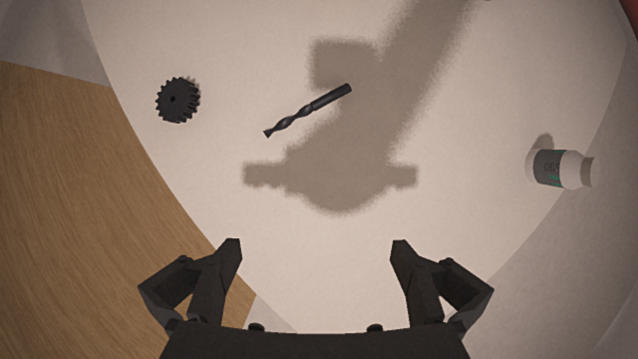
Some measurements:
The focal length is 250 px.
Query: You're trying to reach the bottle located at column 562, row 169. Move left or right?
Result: right
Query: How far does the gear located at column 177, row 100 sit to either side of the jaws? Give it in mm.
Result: 131 mm to the left
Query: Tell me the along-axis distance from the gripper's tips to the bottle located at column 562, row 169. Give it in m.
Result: 0.05 m
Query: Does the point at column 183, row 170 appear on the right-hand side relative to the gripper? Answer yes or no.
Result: no
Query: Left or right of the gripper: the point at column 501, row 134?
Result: right
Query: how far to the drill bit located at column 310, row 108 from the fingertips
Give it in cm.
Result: 13 cm
